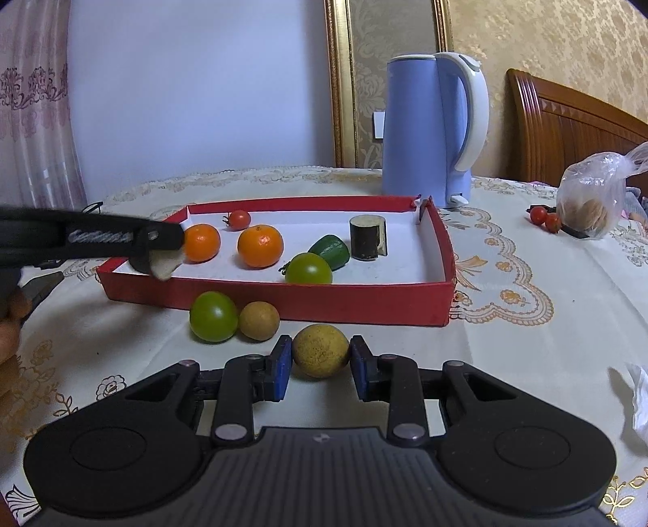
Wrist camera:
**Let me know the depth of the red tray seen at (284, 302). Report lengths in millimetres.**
199 mm

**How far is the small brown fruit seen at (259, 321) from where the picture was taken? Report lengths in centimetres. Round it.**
19 cm

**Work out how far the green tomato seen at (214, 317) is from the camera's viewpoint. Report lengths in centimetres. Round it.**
18 cm

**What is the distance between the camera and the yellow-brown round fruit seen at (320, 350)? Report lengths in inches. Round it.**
5 in

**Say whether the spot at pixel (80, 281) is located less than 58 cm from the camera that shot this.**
yep

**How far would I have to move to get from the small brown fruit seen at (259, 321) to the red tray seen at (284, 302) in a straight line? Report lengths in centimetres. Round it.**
2 cm

